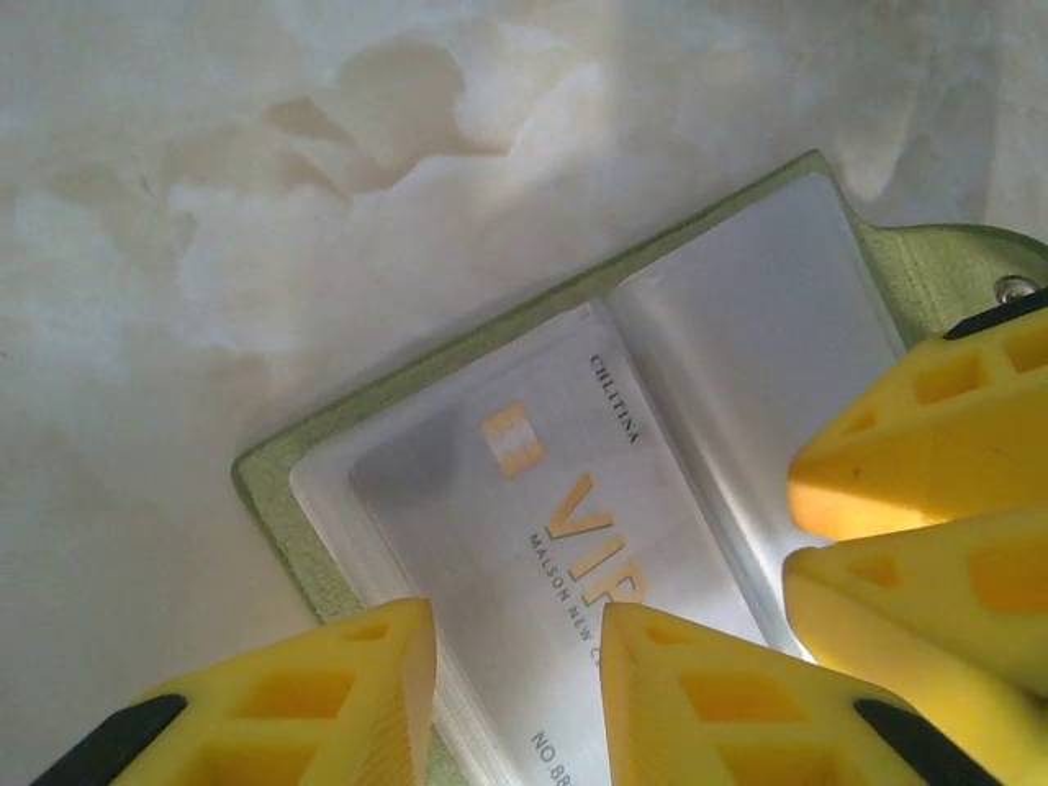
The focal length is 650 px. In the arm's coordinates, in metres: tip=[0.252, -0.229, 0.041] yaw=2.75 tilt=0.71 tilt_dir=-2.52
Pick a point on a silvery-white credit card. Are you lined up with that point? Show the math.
Silvery-white credit card: at (518, 495)
Spot straight below the gripper: (472, 610)
Offset right in the image ≈ 0.008 m
Offset up in the image ≈ 0.020 m
Image right, in the arm's axes = (cos(yaw), sin(yaw)) = (cos(2.75), sin(2.75)) = (-0.924, 0.382)
Image up, in the arm's axes = (-sin(yaw), cos(yaw)) = (-0.382, -0.924)
Move = offset right × image right + offset up × image up = 0.008 × (-0.924, 0.382) + 0.020 × (-0.382, -0.924) = (-0.015, -0.015) m
Target = tip + move = (0.252, -0.229) + (-0.015, -0.015) = (0.237, -0.244) m
Distance to move = √((-0.015)² + (-0.015)²) = 0.021 m
Lined up (within 0.02 m)? 0.021 ≥ 0.02, so no
